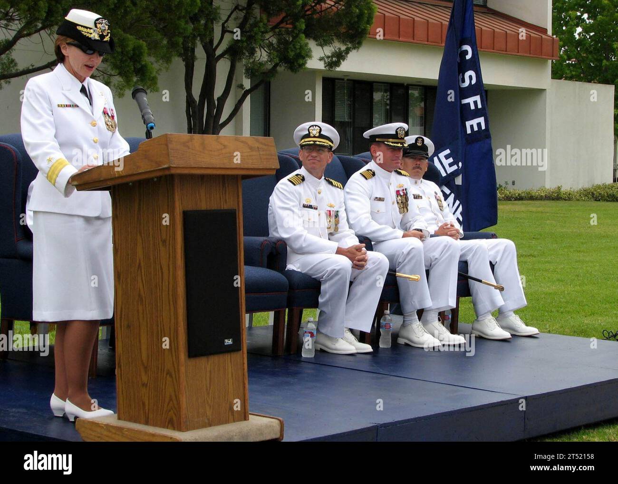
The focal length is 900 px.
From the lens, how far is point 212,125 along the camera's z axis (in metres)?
16.6

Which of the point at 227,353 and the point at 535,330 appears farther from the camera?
the point at 535,330

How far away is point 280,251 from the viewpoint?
19.4 ft

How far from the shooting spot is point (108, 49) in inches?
149

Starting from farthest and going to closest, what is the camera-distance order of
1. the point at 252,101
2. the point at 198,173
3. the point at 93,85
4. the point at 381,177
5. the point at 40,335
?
the point at 252,101, the point at 381,177, the point at 40,335, the point at 93,85, the point at 198,173

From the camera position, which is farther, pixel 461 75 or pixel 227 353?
pixel 461 75

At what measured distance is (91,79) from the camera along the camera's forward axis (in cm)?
401

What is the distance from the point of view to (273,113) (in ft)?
65.8

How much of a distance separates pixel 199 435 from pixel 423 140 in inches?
177

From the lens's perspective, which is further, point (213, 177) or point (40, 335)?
point (40, 335)

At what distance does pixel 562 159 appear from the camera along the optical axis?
2520cm

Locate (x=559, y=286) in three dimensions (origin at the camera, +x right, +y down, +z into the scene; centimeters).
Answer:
(311, 56, 1120)

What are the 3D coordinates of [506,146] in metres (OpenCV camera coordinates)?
(5.52, -2.67, 25.09)

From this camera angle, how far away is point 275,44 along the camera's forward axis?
1594 cm

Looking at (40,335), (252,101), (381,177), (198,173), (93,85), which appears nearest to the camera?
(198,173)

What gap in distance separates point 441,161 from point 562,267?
5851 mm

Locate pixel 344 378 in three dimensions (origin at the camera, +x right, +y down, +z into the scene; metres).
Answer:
(0.20, 0.75, 4.93)

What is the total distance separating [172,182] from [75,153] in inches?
34.7

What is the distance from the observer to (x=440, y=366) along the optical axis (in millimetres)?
5324

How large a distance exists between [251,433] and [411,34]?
58.7 feet

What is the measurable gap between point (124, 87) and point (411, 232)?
7.02 meters

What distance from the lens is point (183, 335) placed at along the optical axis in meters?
3.21

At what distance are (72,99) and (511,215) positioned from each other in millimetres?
15978
